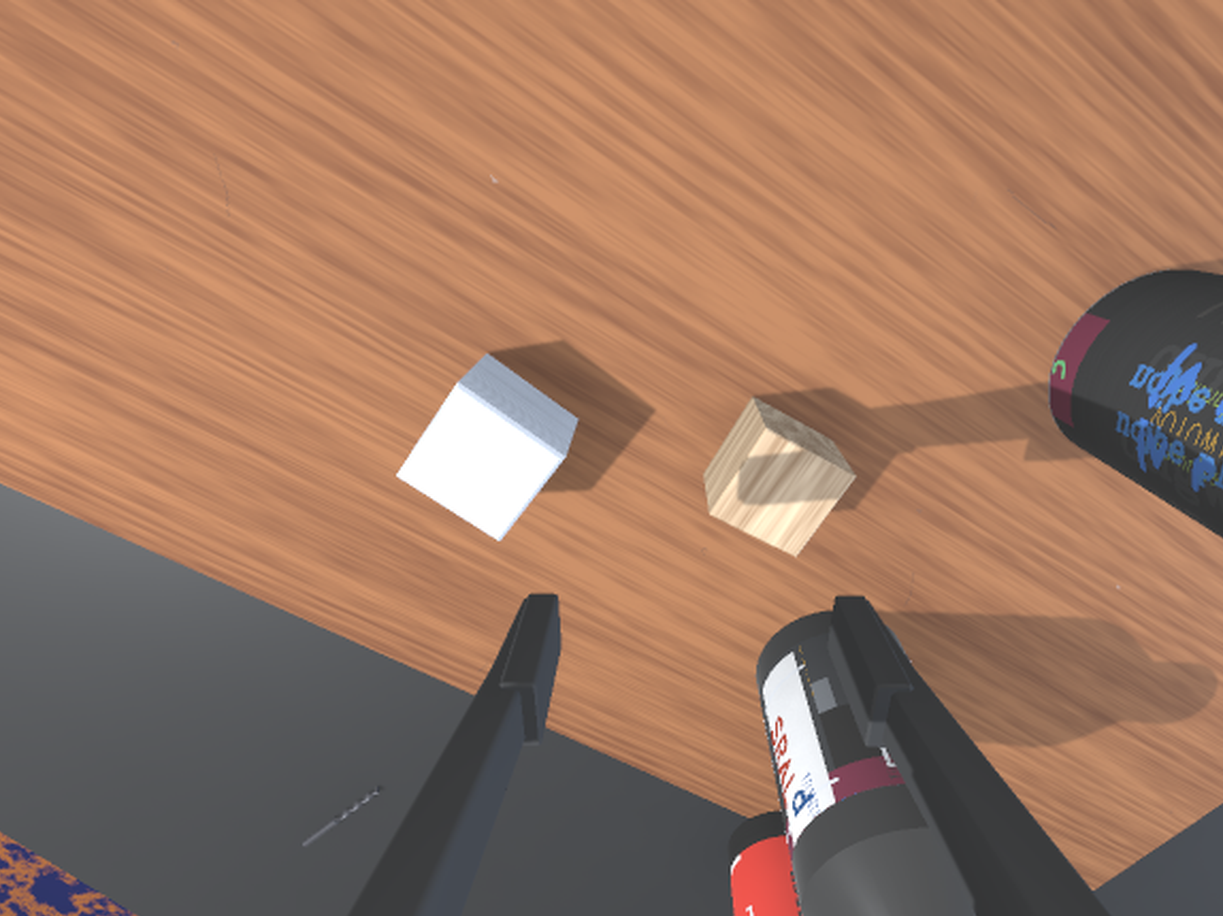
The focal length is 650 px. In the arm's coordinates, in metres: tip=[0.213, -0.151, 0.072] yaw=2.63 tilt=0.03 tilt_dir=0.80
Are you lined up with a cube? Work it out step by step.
Cube: pixel (776, 478)
Spot straight below the gripper: (681, 455)
Offset right in the image ≈ 0.030 m
Offset up in the image ≈ 0.006 m (as if seen from straight overhead; perspective puts the point's pixel below the landing spot)
Image right, in the arm's axes = (cos(yaw), sin(yaw)) = (cos(2.63), sin(2.63)) = (-0.872, 0.490)
Image up, in the arm's axes = (-sin(yaw), cos(yaw)) = (-0.490, -0.872)
Move = offset right · image right + offset up · image up = 0.030 · (-0.872, 0.490) + 0.006 · (-0.490, -0.872) = (-0.029, 0.009) m
Target = tip + move = (0.213, -0.151) + (-0.029, 0.009) = (0.184, -0.142) m
Distance to move = √((-0.029)² + 0.009²) = 0.030 m
Lined up (within 0.02 m)? 0.030 ≥ 0.02, so no
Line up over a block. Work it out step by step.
Block: pixel (491, 448)
Spot straight below the gripper: (681, 455)
Offset right in the image ≈ -0.062 m
Offset up in the image ≈ 0.018 m
Image right, in the arm's axes = (cos(yaw), sin(yaw)) = (cos(2.63), sin(2.63)) = (-0.872, 0.490)
Image up, in the arm's axes = (-sin(yaw), cos(yaw)) = (-0.490, -0.872)
Move = offset right · image right + offset up · image up = -0.062 · (-0.872, 0.490) + 0.018 · (-0.490, -0.872) = (0.045, -0.046) m
Target = tip + move = (0.213, -0.151) + (0.045, -0.046) = (0.258, -0.197) m
Distance to move = √(0.045² + (-0.046)²) = 0.064 m
Already lined up (within 0.02 m)? 0.064 ≥ 0.02, so no
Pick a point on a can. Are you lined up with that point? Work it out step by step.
Can: pixel (1215, 407)
Spot straight below the gripper: (681, 455)
Offset right in the image ≈ 0.130 m
Offset up in the image ≈ 0.043 m
Image right, in the arm's axes = (cos(yaw), sin(yaw)) = (cos(2.63), sin(2.63)) = (-0.872, 0.490)
Image up, in the arm's axes = (-sin(yaw), cos(yaw)) = (-0.490, -0.872)
Move = offset right · image right + offset up · image up = 0.130 · (-0.872, 0.490) + 0.043 · (-0.490, -0.872) = (-0.134, 0.026) m
Target = tip + move = (0.213, -0.151) + (-0.134, 0.026) = (0.079, -0.125) m
Distance to move = √((-0.134)² + 0.026²) = 0.136 m
Lined up (within 0.02 m)? 0.136 ≥ 0.02, so no
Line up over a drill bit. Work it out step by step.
Drill bit: pixel (337, 819)
Spot straight below the gripper: (681, 455)
Offset right in the image ≈ -0.175 m
Offset up in the image ≈ -0.204 m
Image right, in the arm's axes = (cos(yaw), sin(yaw)) = (cos(2.63), sin(2.63)) = (-0.872, 0.490)
Image up, in the arm's axes = (-sin(yaw), cos(yaw)) = (-0.490, -0.872)
Move = offset right · image right + offset up · image up = -0.175 · (-0.872, 0.490) + (-0.204) · (-0.490, -0.872) = (0.253, 0.092) m
Target = tip + move = (0.213, -0.151) + (0.253, 0.092) = (0.466, -0.059) m
Distance to move = √(0.253² + 0.092²) = 0.269 m
Already lined up (within 0.02 m)? 0.269 ≥ 0.02, so no
